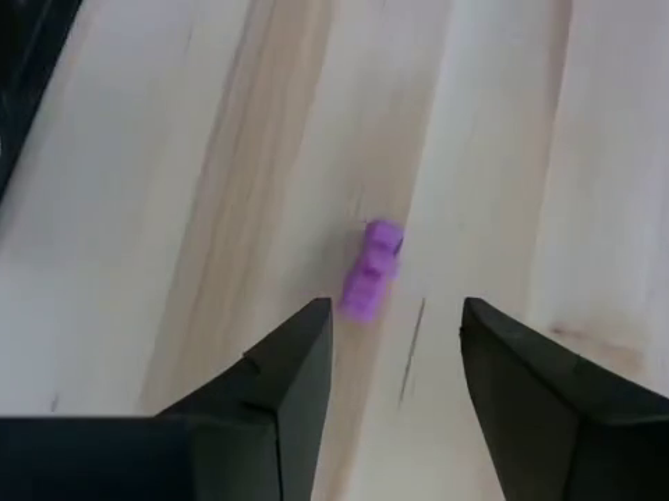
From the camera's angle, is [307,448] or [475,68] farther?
[475,68]

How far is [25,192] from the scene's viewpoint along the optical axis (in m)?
0.161

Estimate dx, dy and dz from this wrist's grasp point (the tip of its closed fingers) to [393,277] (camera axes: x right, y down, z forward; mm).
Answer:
(3, -9, 44)

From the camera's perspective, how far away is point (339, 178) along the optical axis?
6.27 inches

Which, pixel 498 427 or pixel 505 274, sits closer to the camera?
pixel 498 427

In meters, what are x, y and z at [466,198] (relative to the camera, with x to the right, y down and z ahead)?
(0.046, -0.018, 0.157)

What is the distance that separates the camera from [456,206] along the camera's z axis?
15.6 centimetres

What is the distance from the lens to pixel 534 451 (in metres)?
0.071

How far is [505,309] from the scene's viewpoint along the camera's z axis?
0.490 feet

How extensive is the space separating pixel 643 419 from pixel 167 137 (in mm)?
158

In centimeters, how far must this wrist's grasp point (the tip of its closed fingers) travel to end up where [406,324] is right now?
4.2

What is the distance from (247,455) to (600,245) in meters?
0.148

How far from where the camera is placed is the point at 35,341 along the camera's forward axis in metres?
0.152

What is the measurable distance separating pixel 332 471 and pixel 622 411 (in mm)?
105

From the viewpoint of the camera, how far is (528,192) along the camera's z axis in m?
0.156

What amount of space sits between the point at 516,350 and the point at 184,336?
0.358ft

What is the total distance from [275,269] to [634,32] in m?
0.163

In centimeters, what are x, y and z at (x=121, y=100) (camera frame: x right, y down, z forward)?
(-7.6, -5.3, 16.6)

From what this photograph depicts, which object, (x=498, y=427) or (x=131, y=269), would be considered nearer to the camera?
(x=498, y=427)

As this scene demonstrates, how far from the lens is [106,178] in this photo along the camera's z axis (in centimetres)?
16.1

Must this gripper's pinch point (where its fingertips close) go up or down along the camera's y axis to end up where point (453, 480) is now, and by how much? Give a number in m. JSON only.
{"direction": "down", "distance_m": 0.054}

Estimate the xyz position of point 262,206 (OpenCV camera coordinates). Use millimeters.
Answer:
(-24, -15, 158)

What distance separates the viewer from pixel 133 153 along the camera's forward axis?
0.163 meters

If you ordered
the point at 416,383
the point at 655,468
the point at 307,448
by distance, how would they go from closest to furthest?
the point at 655,468 → the point at 307,448 → the point at 416,383

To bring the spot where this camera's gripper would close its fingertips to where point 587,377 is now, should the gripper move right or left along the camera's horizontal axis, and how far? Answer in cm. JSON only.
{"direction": "right", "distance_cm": 2.2}

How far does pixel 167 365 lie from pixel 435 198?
10.5cm

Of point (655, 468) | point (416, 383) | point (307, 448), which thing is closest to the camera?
point (655, 468)
